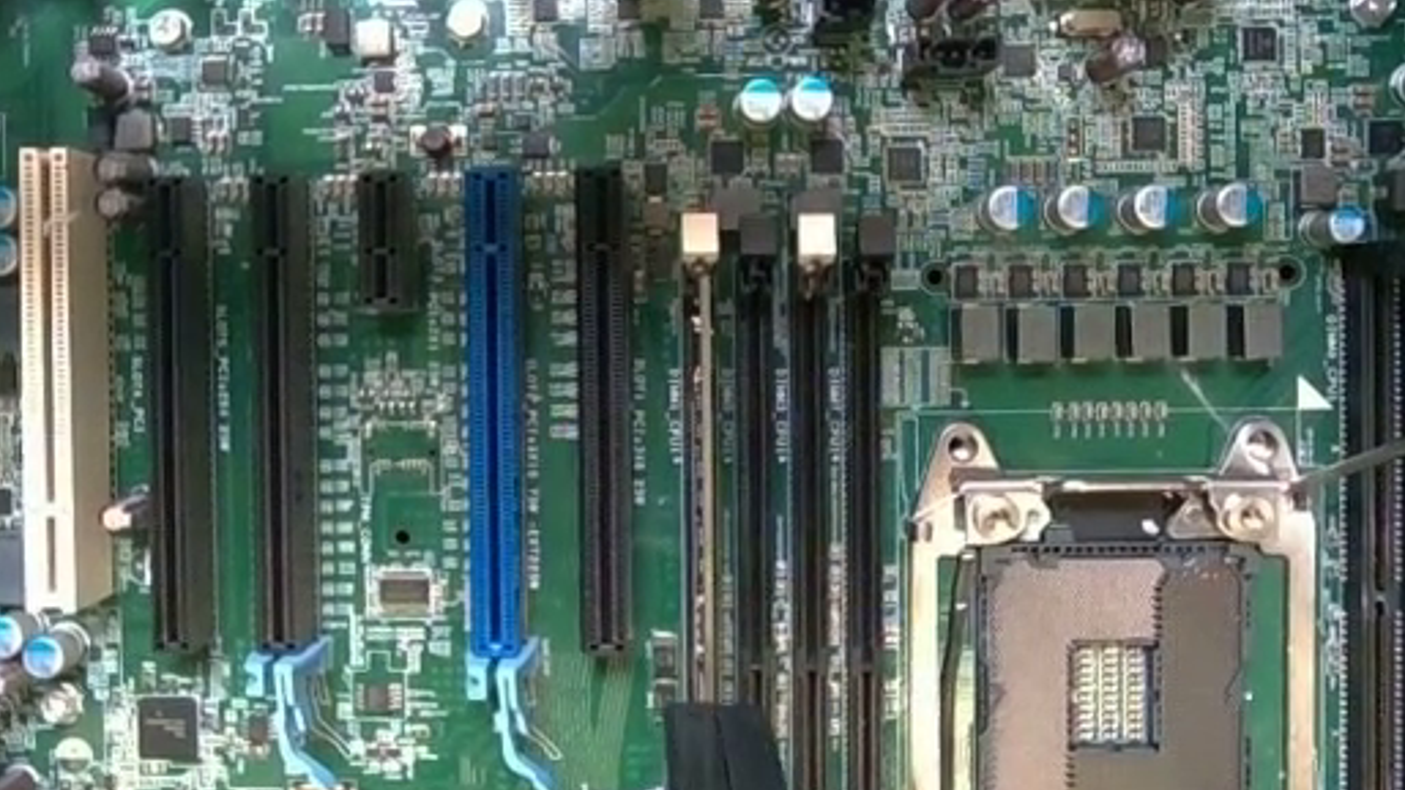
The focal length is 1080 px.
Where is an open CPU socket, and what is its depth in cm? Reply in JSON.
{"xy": [1116, 679], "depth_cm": 20.3}
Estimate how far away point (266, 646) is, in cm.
20.1
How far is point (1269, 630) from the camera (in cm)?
20.3
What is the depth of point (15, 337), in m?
0.208
